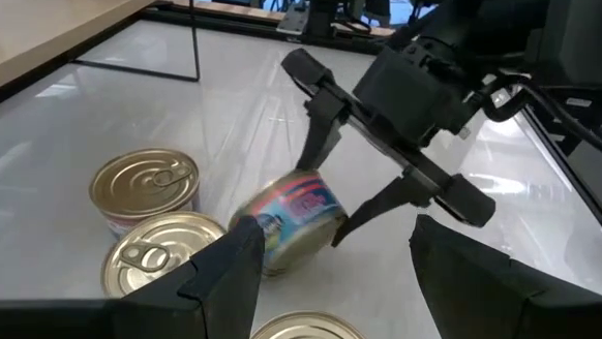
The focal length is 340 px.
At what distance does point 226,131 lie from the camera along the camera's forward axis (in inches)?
16.70

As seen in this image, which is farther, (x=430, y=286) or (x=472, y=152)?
(x=472, y=152)

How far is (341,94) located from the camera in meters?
0.242

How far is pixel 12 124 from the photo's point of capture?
15.51 inches

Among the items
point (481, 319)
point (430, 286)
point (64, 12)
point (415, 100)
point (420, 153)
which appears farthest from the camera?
point (64, 12)

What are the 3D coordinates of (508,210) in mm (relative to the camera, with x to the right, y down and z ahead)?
(232, 46, 368)

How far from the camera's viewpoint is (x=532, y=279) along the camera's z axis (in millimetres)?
63

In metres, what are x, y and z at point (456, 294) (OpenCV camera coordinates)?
(0.037, 0.029, 0.077)

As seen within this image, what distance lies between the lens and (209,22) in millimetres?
677

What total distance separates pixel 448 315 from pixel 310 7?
660 mm

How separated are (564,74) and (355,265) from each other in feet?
0.675

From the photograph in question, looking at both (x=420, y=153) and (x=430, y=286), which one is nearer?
(x=430, y=286)

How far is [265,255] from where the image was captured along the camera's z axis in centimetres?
22.9

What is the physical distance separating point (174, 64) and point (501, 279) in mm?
577

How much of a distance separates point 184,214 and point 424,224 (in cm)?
20.6

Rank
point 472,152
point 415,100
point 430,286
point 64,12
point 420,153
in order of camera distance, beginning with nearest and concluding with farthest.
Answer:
point 430,286
point 415,100
point 420,153
point 64,12
point 472,152

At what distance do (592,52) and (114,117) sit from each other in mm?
459

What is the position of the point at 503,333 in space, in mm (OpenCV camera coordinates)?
(38, 31, 62)

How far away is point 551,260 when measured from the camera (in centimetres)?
31.8

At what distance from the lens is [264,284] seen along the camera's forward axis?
27.0 cm

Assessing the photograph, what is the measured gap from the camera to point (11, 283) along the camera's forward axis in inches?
9.86

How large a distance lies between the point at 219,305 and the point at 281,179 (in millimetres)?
179

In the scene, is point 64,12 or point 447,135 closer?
point 64,12
